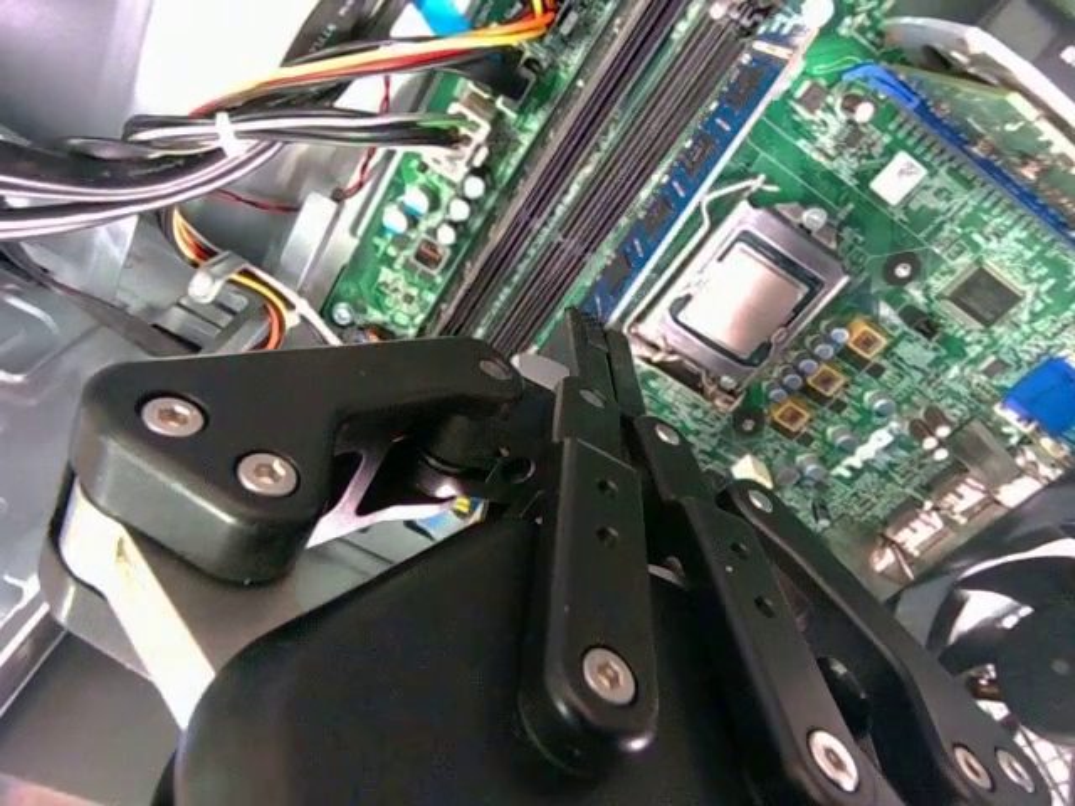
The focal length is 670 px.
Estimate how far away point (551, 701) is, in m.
0.061
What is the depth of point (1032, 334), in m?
0.229
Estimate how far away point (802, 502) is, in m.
0.275
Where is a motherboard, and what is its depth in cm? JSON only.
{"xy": [815, 219], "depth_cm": 20.9}
